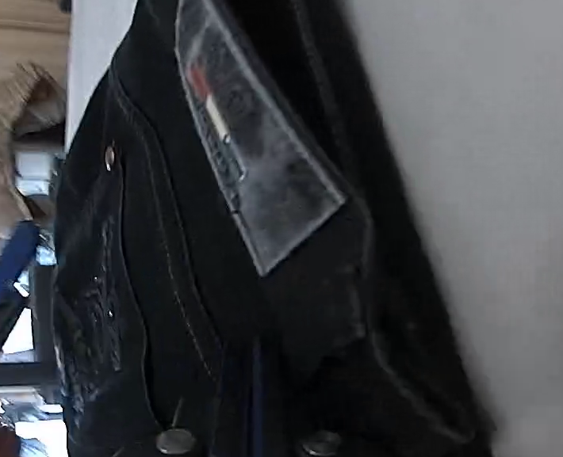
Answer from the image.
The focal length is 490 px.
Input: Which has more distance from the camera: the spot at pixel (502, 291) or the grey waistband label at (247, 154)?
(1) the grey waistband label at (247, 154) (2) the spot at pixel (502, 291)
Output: (1) the grey waistband label at (247, 154)
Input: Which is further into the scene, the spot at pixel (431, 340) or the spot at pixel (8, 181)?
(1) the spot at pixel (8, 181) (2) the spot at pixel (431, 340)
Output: (1) the spot at pixel (8, 181)
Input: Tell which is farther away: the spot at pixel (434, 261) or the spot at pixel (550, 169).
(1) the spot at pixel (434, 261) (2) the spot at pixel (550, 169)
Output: (1) the spot at pixel (434, 261)
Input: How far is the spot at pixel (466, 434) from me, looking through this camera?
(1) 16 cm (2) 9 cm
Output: (2) 9 cm
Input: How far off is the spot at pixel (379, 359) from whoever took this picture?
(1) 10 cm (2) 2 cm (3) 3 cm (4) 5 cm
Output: (1) 10 cm
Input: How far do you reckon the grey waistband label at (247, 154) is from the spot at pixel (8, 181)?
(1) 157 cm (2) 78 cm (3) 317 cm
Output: (1) 157 cm
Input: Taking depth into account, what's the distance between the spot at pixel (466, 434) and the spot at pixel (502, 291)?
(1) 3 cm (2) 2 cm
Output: (1) 3 cm
